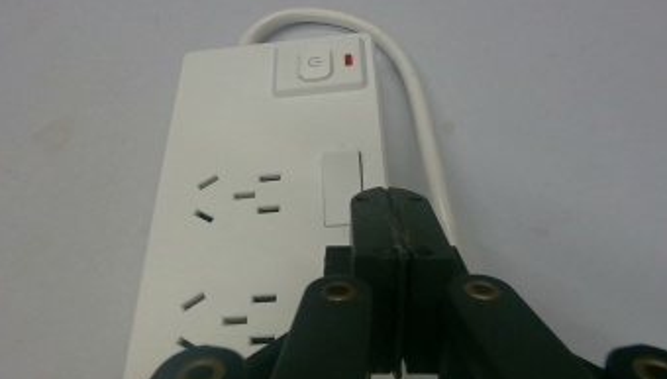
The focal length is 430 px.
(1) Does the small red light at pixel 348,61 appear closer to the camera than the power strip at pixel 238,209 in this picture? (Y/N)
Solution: N.
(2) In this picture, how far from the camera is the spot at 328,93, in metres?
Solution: 0.172 metres.
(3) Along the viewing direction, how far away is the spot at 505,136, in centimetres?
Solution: 18.0 centimetres.
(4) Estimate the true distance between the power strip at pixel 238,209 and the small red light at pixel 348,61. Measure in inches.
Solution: 3.0 inches.
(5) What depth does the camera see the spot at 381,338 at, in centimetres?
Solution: 7.8 centimetres.
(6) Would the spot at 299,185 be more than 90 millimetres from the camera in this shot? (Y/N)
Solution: Y.
